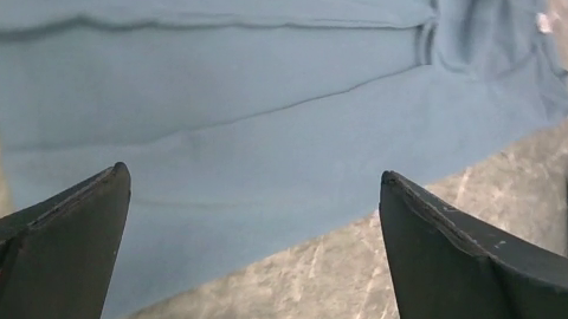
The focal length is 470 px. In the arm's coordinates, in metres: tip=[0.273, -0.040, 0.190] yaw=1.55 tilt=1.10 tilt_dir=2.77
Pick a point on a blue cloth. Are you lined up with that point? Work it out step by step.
Blue cloth: pixel (264, 53)
Where the gripper would land if lowered vertically: (108, 176)
Error right in the picture ≈ 0.116 m
Error up in the picture ≈ 0.098 m
Picture right, in the arm's axes = (cos(yaw), sin(yaw)) = (cos(1.55), sin(1.55)) = (0.021, 1.000)
Picture up, in the arm's axes = (-sin(yaw), cos(yaw)) = (-1.000, 0.021)
Move = error right × picture right + error up × picture up = 0.116 × (0.021, 1.000) + 0.098 × (-1.000, 0.021) = (-0.096, 0.118) m
Goal = tip + move = (0.273, -0.040) + (-0.096, 0.118) = (0.177, 0.078) m
Length of the move = √((-0.096)² + 0.118²) = 0.152 m
Lined up (within 0.02 m)? 0.152 ≥ 0.02, so no
